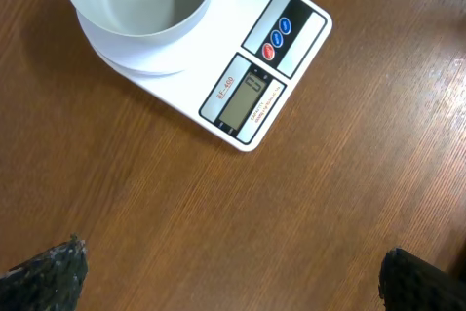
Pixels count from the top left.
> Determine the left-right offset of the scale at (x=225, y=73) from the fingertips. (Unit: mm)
left 11
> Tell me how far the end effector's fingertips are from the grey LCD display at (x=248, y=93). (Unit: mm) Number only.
215
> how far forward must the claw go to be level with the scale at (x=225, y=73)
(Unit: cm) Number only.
22.0
